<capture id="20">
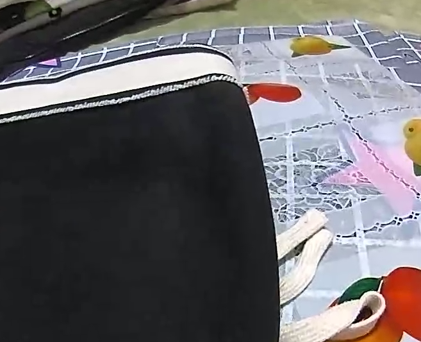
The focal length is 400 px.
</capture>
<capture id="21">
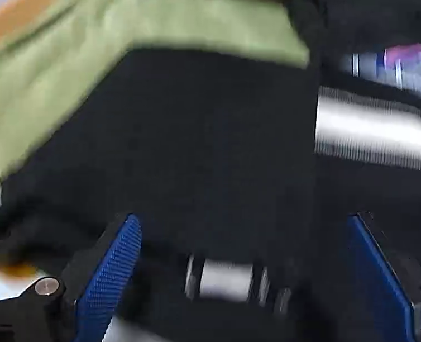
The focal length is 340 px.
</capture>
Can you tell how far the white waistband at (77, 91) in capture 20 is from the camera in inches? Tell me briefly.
Its depth is about 10.0 inches.

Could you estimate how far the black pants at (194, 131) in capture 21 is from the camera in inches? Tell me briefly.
9.7 inches, roughly.

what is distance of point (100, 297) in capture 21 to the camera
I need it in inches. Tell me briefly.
Close to 3.3 inches.

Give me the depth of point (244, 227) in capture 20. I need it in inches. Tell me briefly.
That's 6.8 inches.

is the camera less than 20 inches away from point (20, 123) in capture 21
yes

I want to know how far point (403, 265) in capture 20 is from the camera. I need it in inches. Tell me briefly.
Depth: 7.8 inches.

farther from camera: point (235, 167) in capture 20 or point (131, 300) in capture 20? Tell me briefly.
It would be point (235, 167) in capture 20.

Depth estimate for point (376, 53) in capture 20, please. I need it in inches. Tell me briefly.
Roughly 18.0 inches from the viewpoint.

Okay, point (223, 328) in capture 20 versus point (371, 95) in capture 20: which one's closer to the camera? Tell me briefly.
Point (223, 328) in capture 20.

